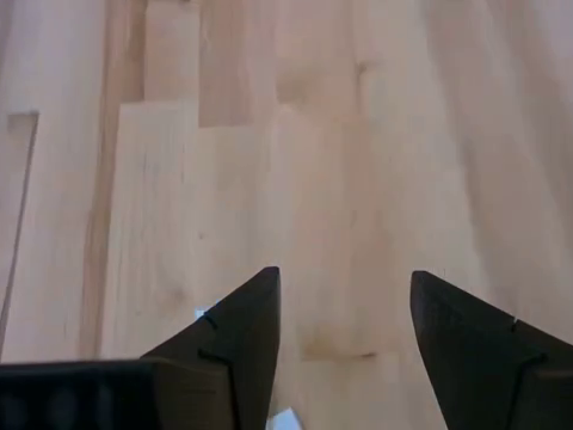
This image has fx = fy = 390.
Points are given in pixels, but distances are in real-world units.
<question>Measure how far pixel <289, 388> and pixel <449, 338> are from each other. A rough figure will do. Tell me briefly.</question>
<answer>Straight line: 103 mm.</answer>
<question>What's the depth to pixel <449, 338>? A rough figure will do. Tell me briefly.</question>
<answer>Maybe 80 mm.</answer>
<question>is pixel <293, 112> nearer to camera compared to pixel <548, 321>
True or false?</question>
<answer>False.</answer>
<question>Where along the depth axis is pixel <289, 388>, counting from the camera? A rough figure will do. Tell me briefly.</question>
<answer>That's 165 mm.</answer>
